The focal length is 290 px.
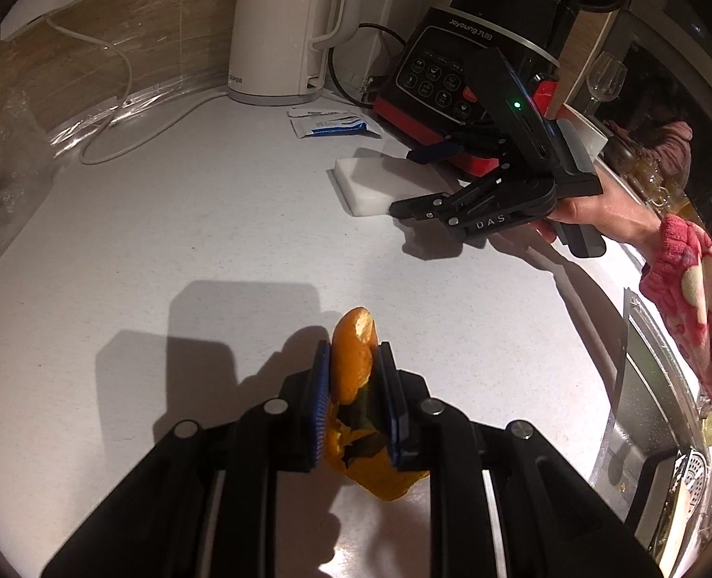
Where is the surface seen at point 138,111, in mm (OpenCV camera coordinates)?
(-316, -258, 277)

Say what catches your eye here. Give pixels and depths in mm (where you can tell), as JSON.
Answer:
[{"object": "orange fruit peel", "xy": [355, 339], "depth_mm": 114}, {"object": "white counter", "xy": [168, 239], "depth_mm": 189}, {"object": "foam block", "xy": [366, 183], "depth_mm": 239}, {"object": "sink", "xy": [666, 429]}]

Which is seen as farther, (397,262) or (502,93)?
(397,262)

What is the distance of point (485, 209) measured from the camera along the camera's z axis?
0.176 m

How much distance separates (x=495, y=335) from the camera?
8.13 inches

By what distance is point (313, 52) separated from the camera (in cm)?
28.0

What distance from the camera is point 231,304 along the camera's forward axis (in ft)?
0.574

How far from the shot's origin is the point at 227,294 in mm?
178

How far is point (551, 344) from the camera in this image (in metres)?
0.214

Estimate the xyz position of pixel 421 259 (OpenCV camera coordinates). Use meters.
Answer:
(0.052, -0.024, 0.230)

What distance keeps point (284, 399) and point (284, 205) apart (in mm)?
183

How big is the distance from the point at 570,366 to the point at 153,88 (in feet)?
2.041

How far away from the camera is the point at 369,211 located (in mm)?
241

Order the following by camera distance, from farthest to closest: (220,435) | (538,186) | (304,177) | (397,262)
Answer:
(304,177) → (397,262) → (538,186) → (220,435)

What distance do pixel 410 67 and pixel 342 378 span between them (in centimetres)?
35.1

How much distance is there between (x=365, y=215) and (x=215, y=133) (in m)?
0.208

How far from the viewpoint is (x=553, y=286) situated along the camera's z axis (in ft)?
0.836

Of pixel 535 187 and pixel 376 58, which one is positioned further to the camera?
pixel 376 58
